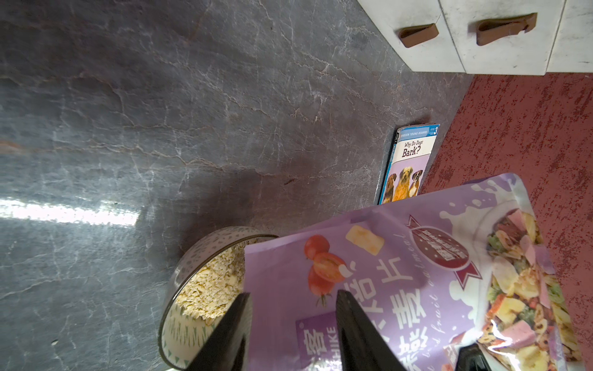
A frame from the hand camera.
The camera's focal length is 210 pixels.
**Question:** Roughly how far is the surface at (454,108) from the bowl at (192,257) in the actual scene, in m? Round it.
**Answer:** 0.69 meters.

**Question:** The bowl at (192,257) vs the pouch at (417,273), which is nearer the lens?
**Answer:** The pouch.

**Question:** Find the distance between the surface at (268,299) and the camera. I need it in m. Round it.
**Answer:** 0.13 meters.

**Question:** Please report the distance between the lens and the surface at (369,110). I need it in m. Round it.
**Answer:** 0.31 meters.

